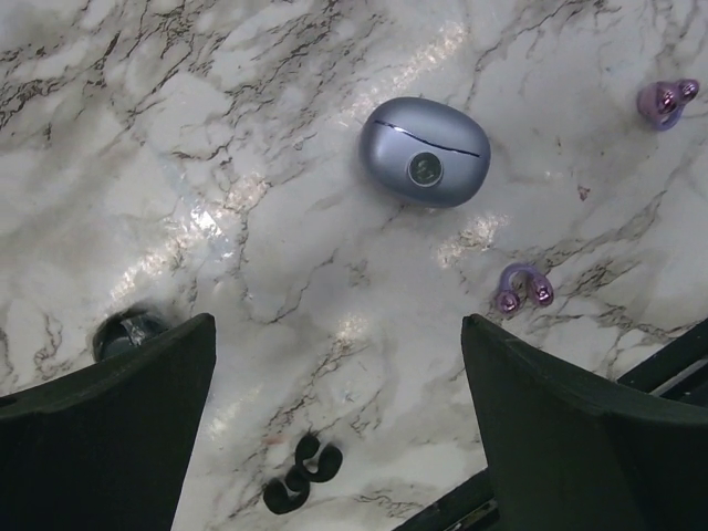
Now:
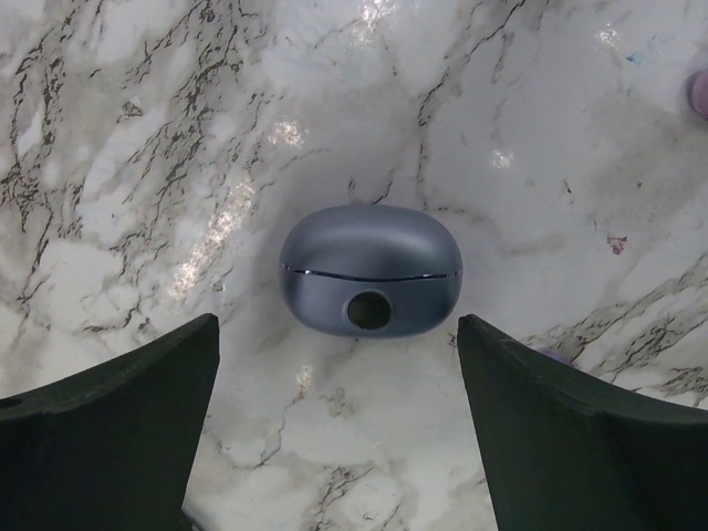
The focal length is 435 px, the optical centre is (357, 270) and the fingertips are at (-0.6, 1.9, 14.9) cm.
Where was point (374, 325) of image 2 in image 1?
[426, 181]
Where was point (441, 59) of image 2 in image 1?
[499, 32]
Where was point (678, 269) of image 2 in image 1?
[619, 223]
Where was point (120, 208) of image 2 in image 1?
[247, 63]
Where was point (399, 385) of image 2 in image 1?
[411, 270]
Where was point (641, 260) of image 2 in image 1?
[596, 209]
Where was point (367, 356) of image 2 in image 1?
[394, 237]
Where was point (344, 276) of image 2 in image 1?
[414, 136]
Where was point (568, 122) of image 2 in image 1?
[566, 97]
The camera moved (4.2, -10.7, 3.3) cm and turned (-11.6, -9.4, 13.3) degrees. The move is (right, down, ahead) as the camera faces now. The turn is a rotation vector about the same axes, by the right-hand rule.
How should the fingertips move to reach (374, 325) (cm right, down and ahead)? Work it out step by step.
Match in image 1: (426, 181)
Lens distortion: small
Corrected for the turn = (426, 181) rotated by (11.6, 9.4, -13.3) degrees = (473, 55)
Shift in y = 55 − 325 = -270 px
Pixels from centre = 55 − 270 = -215 px
Depth = (focal length × move down − pixels from centre × move ahead) / shift = (435 × (-10.7) − (-215) × 3.3) / (-270) = (-4654.5 − (-709.5)) / (-270) = -3945 / (-270) = 14.6 cm
Right of the camera = (x − centre x) × depth / focal length = (374 − 357) × 14.6 / 435 = 0.6 cm
Down from the camera = (y − centre y) × depth / focal length = (325 − 270) × 14.6 / 435 = 1.8 cm
Offset = (right, down, depth) − fingertips = (0.6, 1.8, 14.6) − (-0.6, 1.9, 14.9) = (1.2, -0.1, -0.3) cm
If I closed now, would that point be between the fingertips? yes
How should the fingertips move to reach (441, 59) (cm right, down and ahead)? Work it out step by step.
Match in image 1: (499, 32)
Lens distortion: small
Corrected for the turn = (499, 32) rotated by (11.6, 9.4, -13.3) degrees = (528, -165)
Shift in y = -165 − 59 = -224 px
Pixels from centre = -165 − 270 = -435 px
Depth = (focal length × move down − pixels from centre × move ahead) / shift = (435 × (-10.7) − (-435) × 3.3) / (-224) = (-4654.5 − (-1435.5)) / (-224) = -3219 / (-224) = 14.4 cm
Right of the camera = (x − centre x) × depth / focal length = (441 − 357) × 14.4 / 435 = 2.8 cm
Down from the camera = (y − centre y) × depth / focal length = (59 − 270) × 14.4 / 435 = -7.0 cm
Offset = (right, down, depth) − fingertips = (2.8, -7.0, 14.4) − (-0.6, 1.9, 14.9) = (3.4, -8.9, -0.5) cm
If I closed now, would that point be between the fingertips? no
